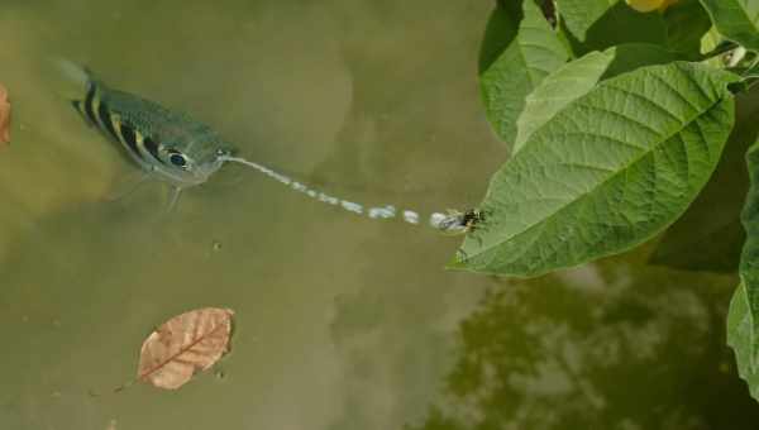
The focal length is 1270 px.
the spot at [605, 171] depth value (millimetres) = 565
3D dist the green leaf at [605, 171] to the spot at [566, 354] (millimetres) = 229
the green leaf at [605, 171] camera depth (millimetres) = 565
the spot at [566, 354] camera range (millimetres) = 769
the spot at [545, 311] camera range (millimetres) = 776
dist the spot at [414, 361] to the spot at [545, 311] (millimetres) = 86
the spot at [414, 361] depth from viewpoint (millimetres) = 775
